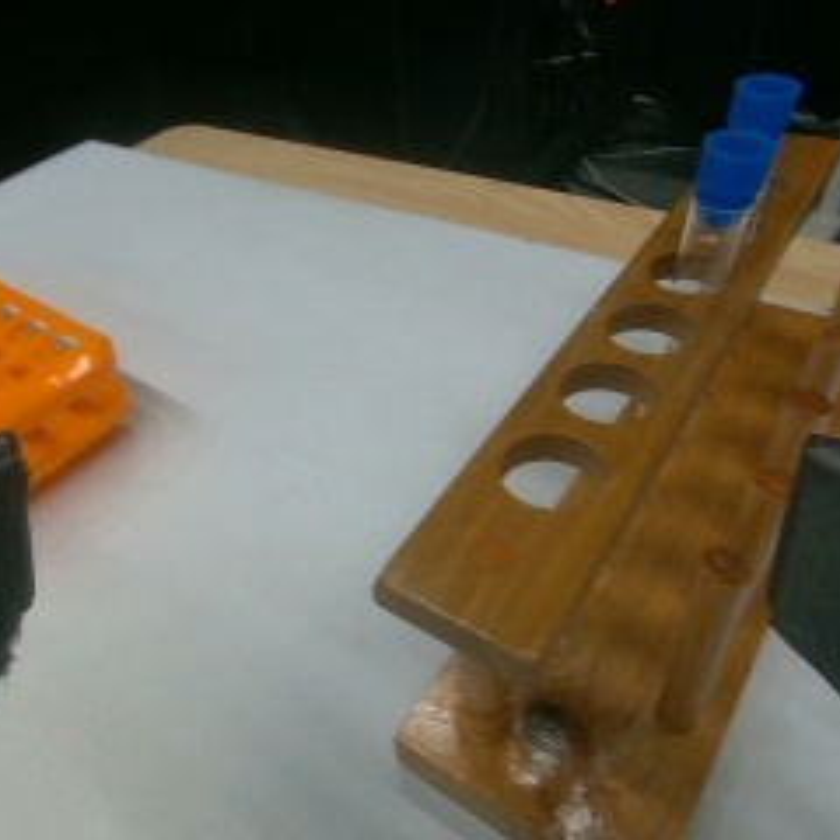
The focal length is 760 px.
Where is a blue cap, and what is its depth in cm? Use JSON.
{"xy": [736, 159], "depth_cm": 17.9}
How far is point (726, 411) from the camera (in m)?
0.269
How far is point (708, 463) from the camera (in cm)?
25.3
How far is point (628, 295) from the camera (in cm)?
20.9
